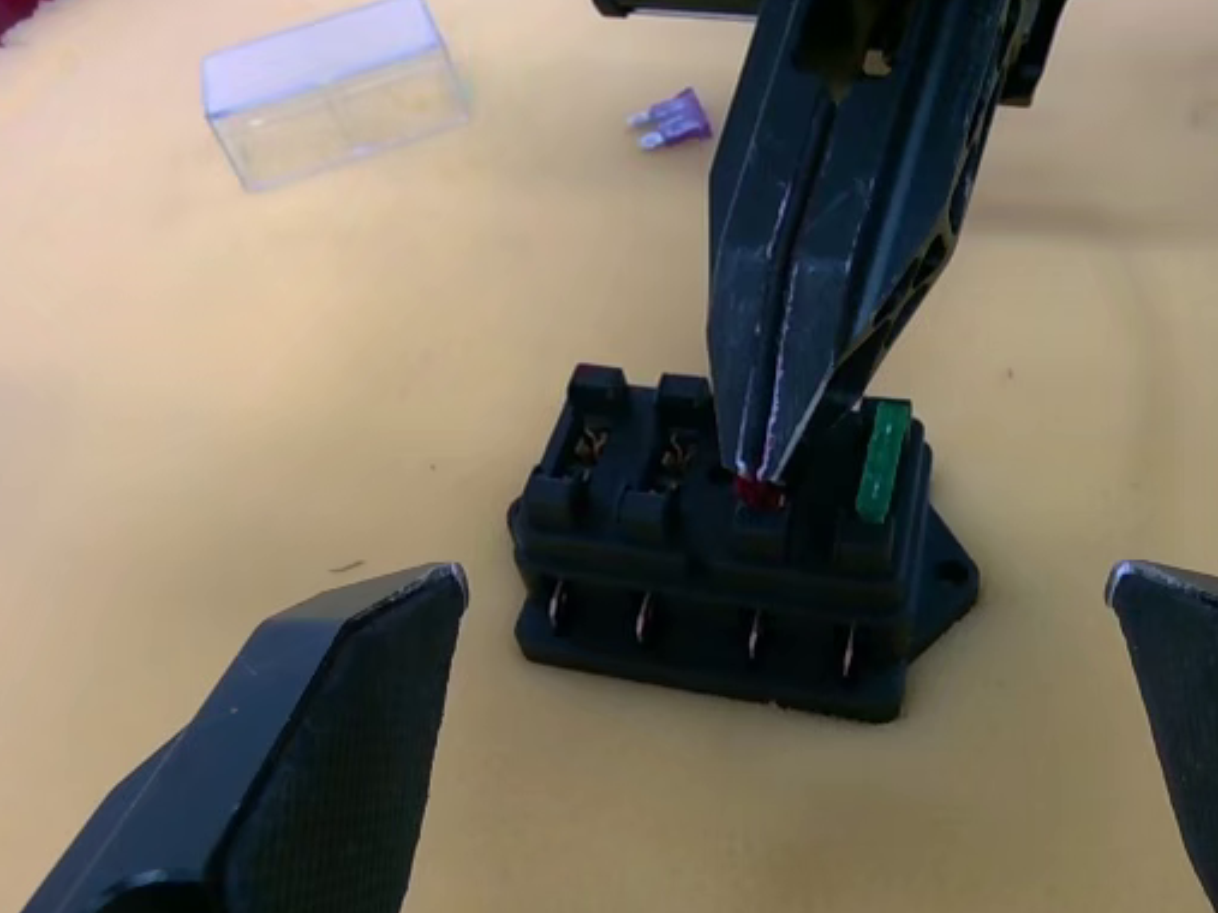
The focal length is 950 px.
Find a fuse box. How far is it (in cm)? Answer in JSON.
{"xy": [736, 575], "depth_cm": 14.6}
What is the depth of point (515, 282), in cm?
23.0
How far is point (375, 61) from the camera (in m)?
0.254
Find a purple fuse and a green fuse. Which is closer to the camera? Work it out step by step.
Purple fuse: at (671, 121), depth: about 25.6 cm
Green fuse: at (885, 460), depth: about 14.0 cm
Compare the depths: 14.0 < 25.6
Closer: green fuse
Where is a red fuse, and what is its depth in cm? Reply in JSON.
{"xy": [760, 493], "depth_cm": 14.1}
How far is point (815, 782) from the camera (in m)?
0.150
